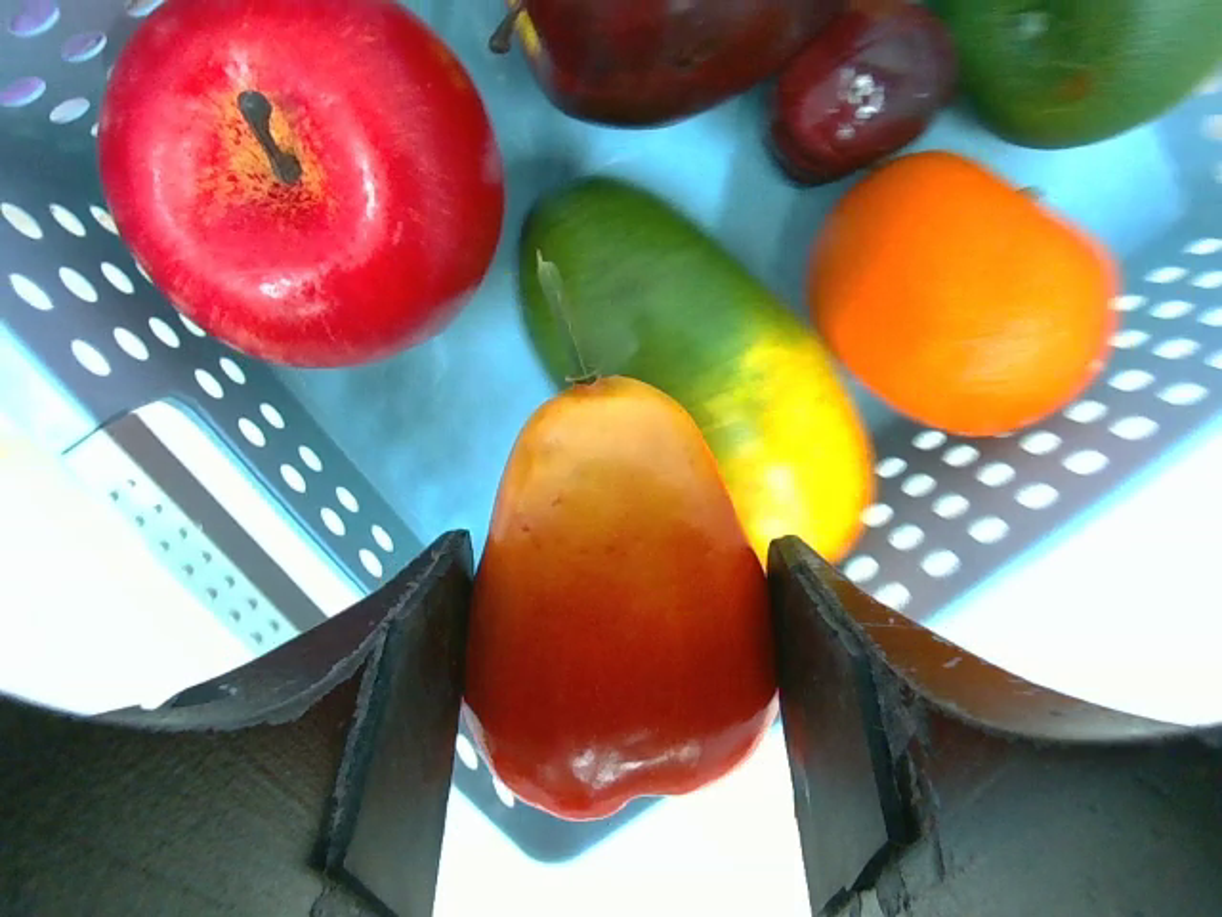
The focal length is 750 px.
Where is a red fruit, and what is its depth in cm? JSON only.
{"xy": [863, 90], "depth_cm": 17.5}
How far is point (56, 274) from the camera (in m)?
0.15
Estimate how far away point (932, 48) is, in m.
0.17
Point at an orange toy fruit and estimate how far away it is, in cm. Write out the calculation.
Location: (961, 297)
Opposite edges: (830, 212), (1085, 385)
Size in pixels = sqrt((1085 - 830)^2 + (385 - 212)^2) = 308 px
True size ≈ 7.6 cm
Depth = focal length * true size / size in pixels = 750 * 7.6 / 308 = 18.5 cm
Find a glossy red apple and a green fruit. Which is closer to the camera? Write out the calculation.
Glossy red apple: at (302, 182), depth ≈ 13.8 cm
Green fruit: at (659, 306), depth ≈ 17.6 cm
Comparison: 13.8 < 17.6
Closer: glossy red apple
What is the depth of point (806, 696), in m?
0.11
